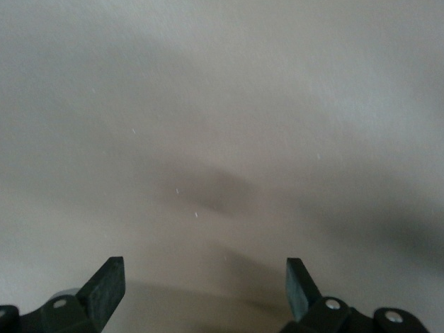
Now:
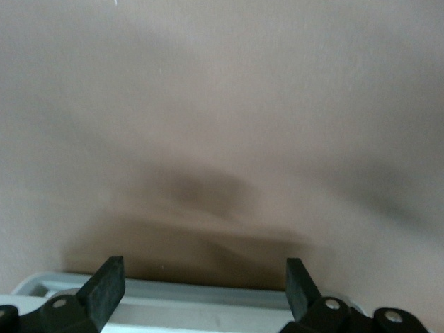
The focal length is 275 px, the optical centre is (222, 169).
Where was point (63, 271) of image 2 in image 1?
out of view
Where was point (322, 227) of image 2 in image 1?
out of view
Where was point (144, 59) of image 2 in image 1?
[214, 252]
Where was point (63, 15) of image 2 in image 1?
[158, 223]
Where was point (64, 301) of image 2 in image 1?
on the gripper
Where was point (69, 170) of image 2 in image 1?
[148, 320]
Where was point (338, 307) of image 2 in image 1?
on the gripper
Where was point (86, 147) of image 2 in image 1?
[164, 305]
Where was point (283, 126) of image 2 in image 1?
hidden
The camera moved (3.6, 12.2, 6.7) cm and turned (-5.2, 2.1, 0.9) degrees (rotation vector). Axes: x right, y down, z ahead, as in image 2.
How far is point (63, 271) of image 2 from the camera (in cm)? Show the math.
Same point in image 1: out of view, so can't triangulate
Depth ≈ 23.9 cm
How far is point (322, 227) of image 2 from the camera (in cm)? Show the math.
Same point in image 1: out of view, so can't triangulate
Depth ≈ 22.0 cm
